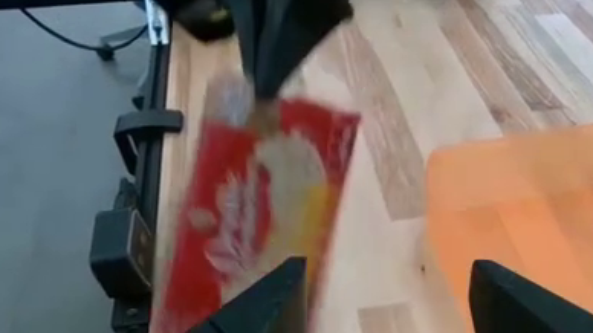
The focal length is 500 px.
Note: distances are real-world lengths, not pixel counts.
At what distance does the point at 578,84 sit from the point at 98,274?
1.653 feet

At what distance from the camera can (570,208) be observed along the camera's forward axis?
397 mm

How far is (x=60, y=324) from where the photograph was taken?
1.299 metres

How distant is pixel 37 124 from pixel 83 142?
22.1 cm

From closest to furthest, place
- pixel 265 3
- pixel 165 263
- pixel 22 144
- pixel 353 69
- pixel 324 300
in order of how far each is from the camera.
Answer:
pixel 265 3
pixel 324 300
pixel 165 263
pixel 353 69
pixel 22 144

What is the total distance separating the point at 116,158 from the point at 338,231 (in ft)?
4.871

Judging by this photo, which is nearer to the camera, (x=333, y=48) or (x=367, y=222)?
(x=367, y=222)

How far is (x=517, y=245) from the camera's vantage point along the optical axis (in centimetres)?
37.4

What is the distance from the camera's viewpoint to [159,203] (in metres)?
0.421

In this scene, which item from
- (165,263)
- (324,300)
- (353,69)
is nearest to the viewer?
(324,300)

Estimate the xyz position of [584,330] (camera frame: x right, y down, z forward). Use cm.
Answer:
(4.1, 2.3, 6.6)

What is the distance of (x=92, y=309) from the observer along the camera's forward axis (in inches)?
52.20

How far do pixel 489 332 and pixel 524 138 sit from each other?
0.320m

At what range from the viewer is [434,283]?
35.4 centimetres

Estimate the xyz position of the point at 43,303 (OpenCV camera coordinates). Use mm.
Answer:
(-662, 363, 1346)

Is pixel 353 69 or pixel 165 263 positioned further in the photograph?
pixel 353 69

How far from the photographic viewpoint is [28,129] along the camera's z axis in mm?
1863

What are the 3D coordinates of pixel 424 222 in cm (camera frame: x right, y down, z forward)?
(10.5, 4.6, 39.5)

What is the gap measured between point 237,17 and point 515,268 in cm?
26.6

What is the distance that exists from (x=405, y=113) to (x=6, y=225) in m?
1.450

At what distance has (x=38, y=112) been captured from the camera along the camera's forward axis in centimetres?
193.3

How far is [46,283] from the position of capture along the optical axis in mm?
1393
